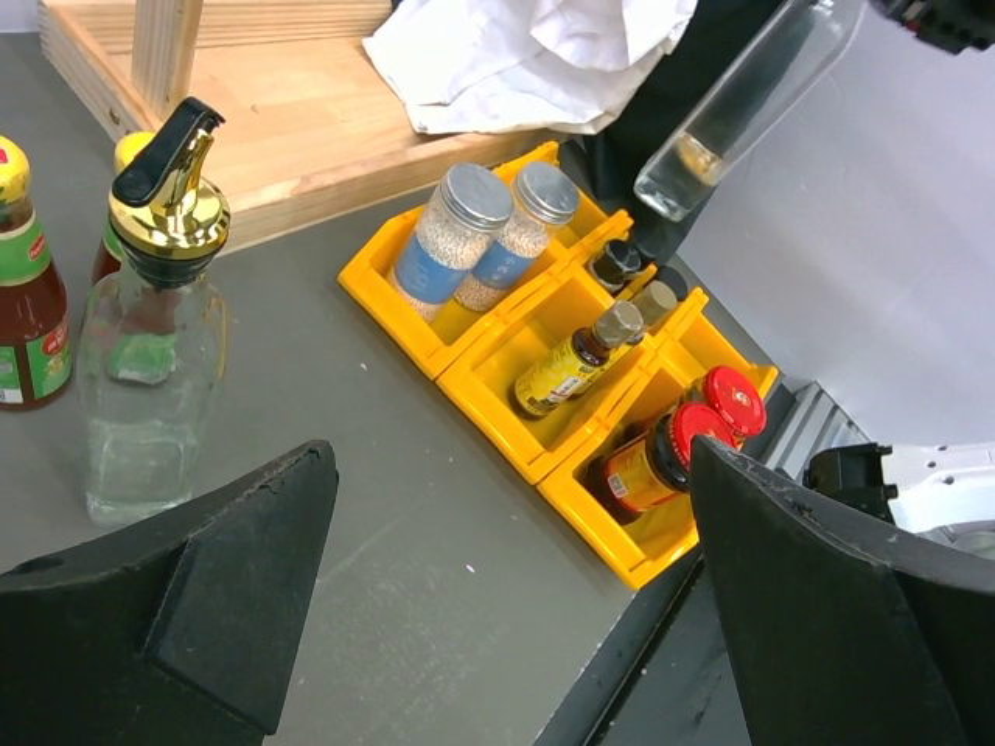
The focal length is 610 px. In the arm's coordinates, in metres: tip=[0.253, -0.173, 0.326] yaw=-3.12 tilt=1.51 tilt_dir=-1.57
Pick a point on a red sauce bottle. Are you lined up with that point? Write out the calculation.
Red sauce bottle: pixel (24, 302)
Going straight down, the gripper lands at: (285, 669)
Error right in the picture ≈ -0.178 m
Error up in the picture ≈ 0.130 m
Picture right, in the arm's axes = (cos(yaw), sin(yaw)) = (cos(-3.12), sin(-3.12)) = (-1.000, -0.022)
Picture up, in the arm's axes = (-sin(yaw), cos(yaw)) = (0.022, -1.000)
Move = error right × picture right + error up × picture up = -0.178 × (-1.000, -0.022) + 0.130 × (0.022, -1.000) = (0.181, -0.126) m
New position = tip + move = (0.253, -0.173) + (0.181, -0.126) = (0.434, -0.299) m
Distance to move = √(0.181² + (-0.126)²) = 0.221 m
Lined up (within 0.02 m)? 0.221 ≥ 0.02, so no
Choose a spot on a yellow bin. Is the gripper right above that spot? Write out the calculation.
Yellow bin: pixel (465, 370)
Going straight down, the gripper lands at: (285, 669)
Error right in the picture ≈ 0.087 m
Error up in the picture ≈ 0.227 m
Picture right, in the arm's axes = (cos(yaw), sin(yaw)) = (cos(-3.12), sin(-3.12)) = (-1.000, -0.022)
Picture up, in the arm's axes = (-sin(yaw), cos(yaw)) = (0.022, -1.000)
Move = error right × picture right + error up × picture up = 0.087 × (-1.000, -0.022) + 0.227 × (0.022, -1.000) = (-0.082, -0.229) m
New position = tip + move = (0.253, -0.173) + (-0.082, -0.229) = (0.171, -0.402) m
Distance to move = √((-0.082)² + (-0.229)²) = 0.243 m
Lined up (within 0.02 m)? 0.243 ≥ 0.02, so no
